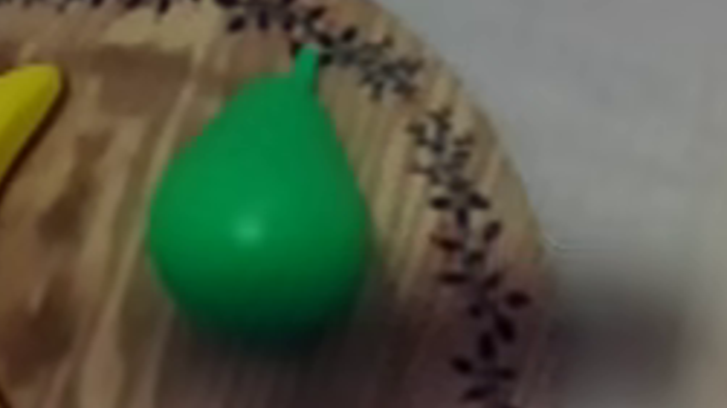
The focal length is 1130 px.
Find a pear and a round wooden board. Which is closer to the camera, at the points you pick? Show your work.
Pear: pixel (259, 221), depth ≈ 31.2 cm
Round wooden board: pixel (166, 10), depth ≈ 38.0 cm
Comparison: 31.2 < 38.0
Closer: pear
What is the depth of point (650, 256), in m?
0.349
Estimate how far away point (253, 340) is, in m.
0.329
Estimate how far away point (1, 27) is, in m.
0.387
